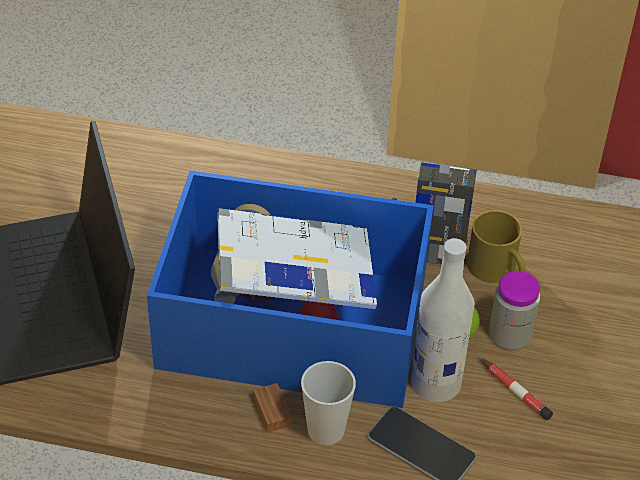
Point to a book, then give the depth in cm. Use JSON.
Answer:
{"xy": [295, 259], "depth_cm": 208.9}

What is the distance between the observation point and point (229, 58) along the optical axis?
13.359 feet

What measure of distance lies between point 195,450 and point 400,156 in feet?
6.176

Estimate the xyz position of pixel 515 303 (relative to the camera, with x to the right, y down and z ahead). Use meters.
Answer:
(0.290, 0.094, 2.102)

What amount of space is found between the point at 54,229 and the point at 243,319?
459 mm

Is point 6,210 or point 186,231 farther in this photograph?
point 6,210

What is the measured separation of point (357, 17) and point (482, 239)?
202.7 centimetres

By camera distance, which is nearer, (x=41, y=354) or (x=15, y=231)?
(x=41, y=354)

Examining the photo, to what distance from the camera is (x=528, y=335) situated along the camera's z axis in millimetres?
2166

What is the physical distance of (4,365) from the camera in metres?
2.121

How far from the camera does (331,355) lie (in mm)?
2040

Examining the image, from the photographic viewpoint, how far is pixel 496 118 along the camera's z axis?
11.933 ft

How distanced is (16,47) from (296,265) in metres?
2.249

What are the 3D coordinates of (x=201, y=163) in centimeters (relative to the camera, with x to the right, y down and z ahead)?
(-20.5, -13.2, 244.5)

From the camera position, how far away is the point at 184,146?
97.35 inches

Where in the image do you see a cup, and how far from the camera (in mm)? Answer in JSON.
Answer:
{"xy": [327, 390], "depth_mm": 2049}

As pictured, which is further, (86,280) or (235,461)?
(86,280)

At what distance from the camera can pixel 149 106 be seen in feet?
12.871

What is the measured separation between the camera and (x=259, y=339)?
6.701 ft
